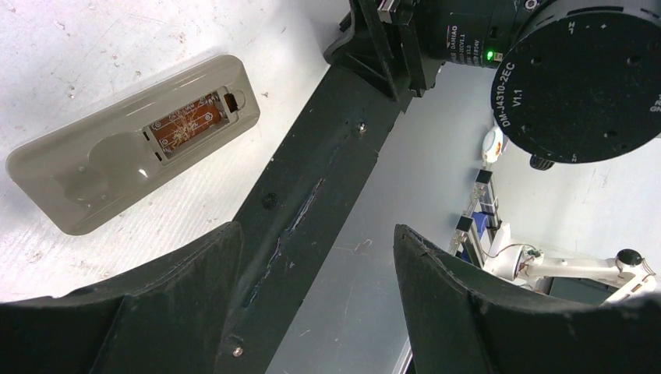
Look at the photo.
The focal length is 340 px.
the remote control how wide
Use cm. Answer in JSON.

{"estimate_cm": 4.8}

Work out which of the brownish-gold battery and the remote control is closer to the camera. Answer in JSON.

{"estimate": "remote control"}

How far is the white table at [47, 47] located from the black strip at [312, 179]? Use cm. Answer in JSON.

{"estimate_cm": 20.6}

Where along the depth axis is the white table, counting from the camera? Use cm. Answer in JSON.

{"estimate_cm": 15.3}

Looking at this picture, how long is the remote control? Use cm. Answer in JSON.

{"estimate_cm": 13.0}

